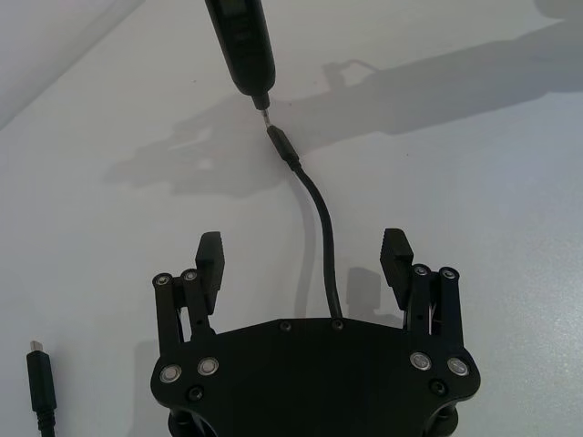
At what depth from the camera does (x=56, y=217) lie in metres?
0.27

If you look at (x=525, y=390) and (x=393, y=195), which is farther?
(x=393, y=195)

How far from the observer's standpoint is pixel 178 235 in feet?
0.78

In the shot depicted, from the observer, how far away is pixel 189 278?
14.5cm

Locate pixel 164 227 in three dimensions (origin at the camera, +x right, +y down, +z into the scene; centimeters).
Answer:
(-8.6, 0.5, 24.5)

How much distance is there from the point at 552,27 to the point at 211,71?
0.27 m

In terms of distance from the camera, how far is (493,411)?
0.494 ft

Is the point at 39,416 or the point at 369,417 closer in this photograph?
the point at 369,417

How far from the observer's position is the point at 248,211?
23.3cm

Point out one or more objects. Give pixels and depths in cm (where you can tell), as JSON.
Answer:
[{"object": "plug", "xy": [284, 148], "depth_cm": 24.1}, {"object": "data cable", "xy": [327, 237]}]

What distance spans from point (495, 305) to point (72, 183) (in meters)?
0.30

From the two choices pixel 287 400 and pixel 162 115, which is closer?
pixel 287 400

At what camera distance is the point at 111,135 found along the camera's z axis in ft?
0.99

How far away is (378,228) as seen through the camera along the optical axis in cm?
20.4

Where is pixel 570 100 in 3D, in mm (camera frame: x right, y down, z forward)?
(173, -74, 219)

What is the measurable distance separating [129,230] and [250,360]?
18.5 cm

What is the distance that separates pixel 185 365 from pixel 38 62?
38.3 cm

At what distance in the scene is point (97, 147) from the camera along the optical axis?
29.8 cm
